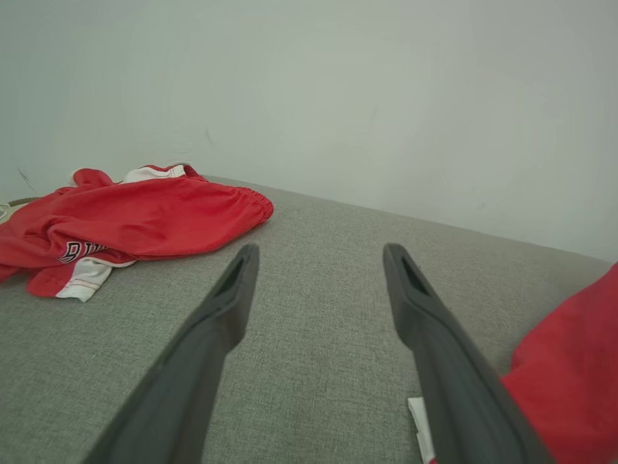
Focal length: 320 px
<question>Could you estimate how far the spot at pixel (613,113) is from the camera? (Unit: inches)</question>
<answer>20in</answer>
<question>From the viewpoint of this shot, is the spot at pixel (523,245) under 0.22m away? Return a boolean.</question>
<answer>false</answer>
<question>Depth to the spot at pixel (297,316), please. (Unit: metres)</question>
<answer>0.24m</answer>
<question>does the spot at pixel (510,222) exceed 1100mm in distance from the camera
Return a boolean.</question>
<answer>false</answer>
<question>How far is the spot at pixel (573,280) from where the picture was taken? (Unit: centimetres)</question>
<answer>36cm</answer>
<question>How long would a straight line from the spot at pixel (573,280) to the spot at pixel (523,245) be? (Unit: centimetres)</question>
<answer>9cm</answer>
